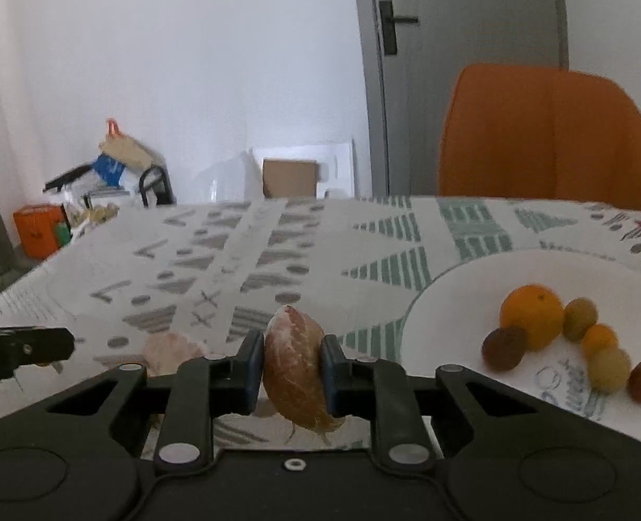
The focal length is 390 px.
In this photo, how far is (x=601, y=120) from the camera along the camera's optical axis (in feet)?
1.878

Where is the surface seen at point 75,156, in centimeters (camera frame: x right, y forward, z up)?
(-142.4, 191.1, 60.3)

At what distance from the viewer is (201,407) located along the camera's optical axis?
0.071 metres

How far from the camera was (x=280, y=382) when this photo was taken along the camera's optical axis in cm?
12.1

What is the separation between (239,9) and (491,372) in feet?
5.687

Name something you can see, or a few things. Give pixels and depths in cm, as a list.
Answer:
- orange chair (552, 137): 62.4 cm
- white plate (452, 320): 22.5 cm

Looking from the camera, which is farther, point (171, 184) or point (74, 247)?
point (171, 184)

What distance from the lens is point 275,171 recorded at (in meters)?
1.714

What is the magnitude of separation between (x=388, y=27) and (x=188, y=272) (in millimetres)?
1447

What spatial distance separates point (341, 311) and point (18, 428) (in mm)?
241

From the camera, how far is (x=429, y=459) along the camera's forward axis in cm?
5.6

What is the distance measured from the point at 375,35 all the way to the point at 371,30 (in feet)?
0.092

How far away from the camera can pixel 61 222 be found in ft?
6.432

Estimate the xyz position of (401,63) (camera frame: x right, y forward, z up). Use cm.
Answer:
(34.1, 143.4, 79.7)

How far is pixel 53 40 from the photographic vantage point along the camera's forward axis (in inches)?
62.13

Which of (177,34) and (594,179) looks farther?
(177,34)

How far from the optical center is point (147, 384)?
8.4 centimetres

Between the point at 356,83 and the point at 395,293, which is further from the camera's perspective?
the point at 356,83
